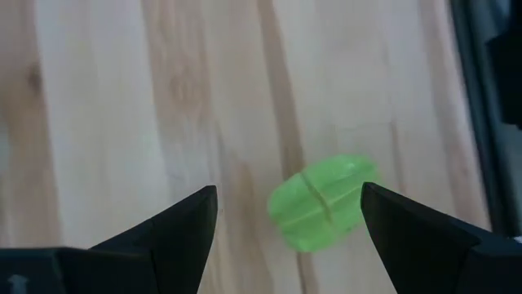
Q1. How wide should I open the fingers to get around the green fruit (cm)?
A1. 4.7

Q2. Say the depth of the green fruit. (in cm)
A2. 16.3

Q3. Sanity check: how long is the green fruit really (cm)?
A3. 7.3

